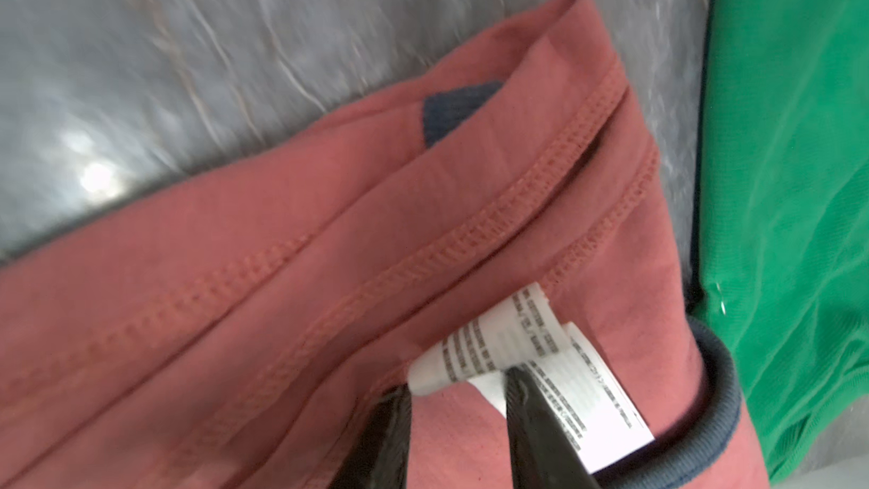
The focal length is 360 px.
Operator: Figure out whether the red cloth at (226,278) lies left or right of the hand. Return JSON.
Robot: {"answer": "left"}
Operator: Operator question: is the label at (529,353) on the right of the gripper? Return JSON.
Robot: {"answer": true}
